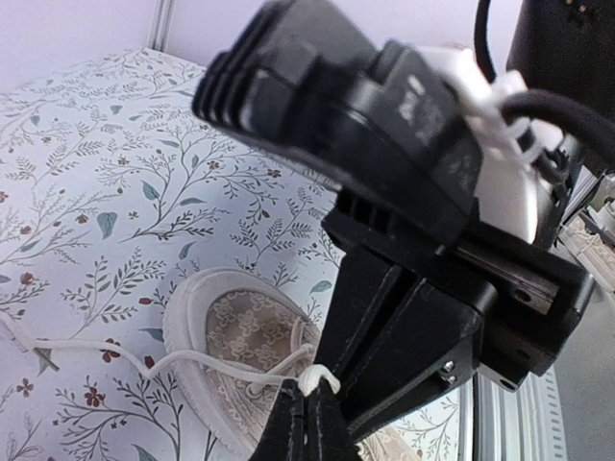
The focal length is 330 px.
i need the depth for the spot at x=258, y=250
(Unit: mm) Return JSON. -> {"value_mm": 301}
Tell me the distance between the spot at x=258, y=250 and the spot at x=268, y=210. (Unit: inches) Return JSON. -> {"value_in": 2.3}
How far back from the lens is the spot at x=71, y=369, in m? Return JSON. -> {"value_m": 0.163}
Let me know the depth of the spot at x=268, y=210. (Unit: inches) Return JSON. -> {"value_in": 13.6}
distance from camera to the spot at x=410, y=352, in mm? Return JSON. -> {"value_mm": 84}
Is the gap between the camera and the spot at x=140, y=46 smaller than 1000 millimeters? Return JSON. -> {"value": true}
